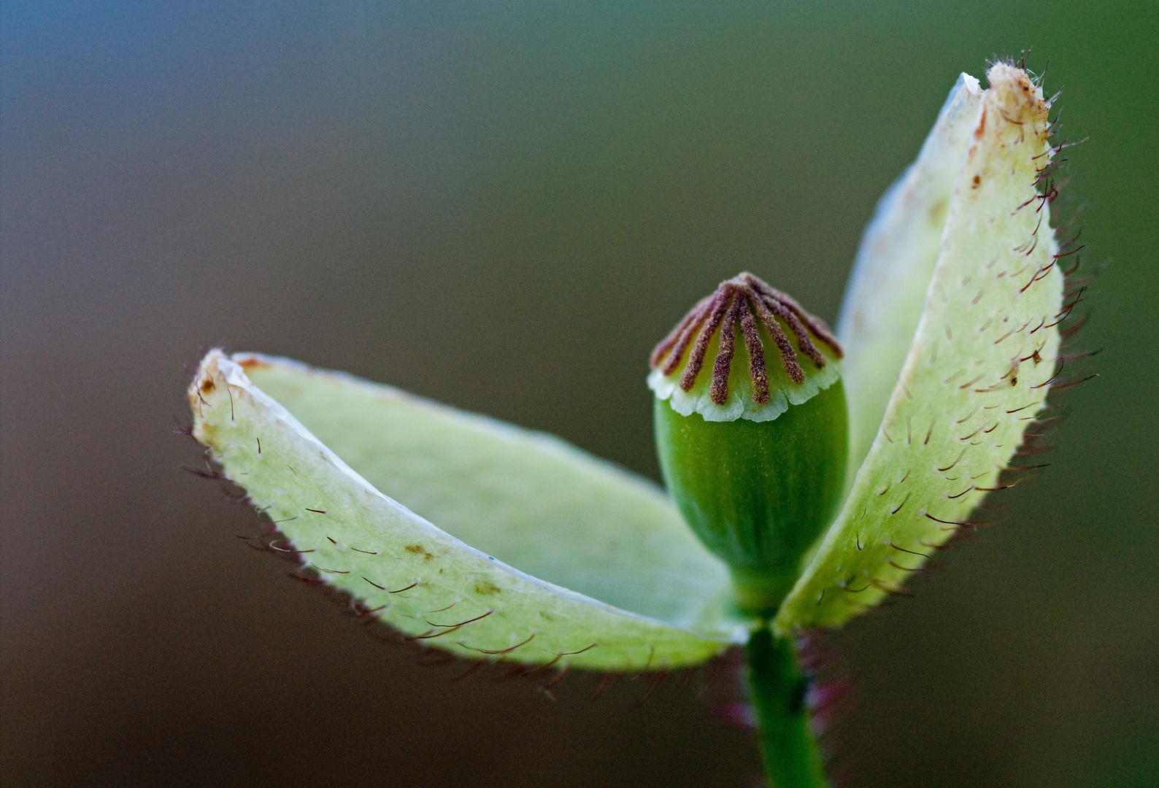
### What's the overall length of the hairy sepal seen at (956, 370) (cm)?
about 1.7 cm

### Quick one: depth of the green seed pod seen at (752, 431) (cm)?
about 4.1 cm

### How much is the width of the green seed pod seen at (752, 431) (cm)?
about 0.6 cm

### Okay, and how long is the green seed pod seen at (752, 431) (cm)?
about 1.1 cm

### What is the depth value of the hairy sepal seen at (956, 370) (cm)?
about 3.8 cm

